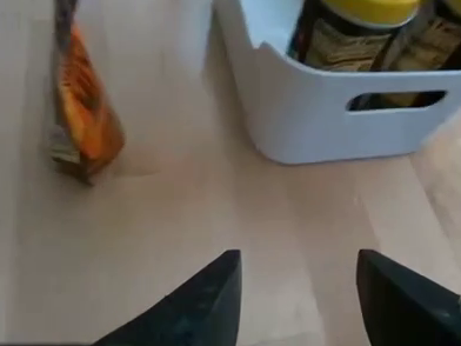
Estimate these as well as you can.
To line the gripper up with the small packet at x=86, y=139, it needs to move 3.8 in to the left.
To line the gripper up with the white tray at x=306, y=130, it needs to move 0.3 in to the right.
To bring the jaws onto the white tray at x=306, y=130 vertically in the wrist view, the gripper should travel 0.9 in up.
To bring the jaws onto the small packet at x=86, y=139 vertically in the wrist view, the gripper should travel 0.8 in up.
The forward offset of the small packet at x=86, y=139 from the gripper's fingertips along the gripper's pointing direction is 3.2 in.
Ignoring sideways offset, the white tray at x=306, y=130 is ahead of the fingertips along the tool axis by 4.2 in.
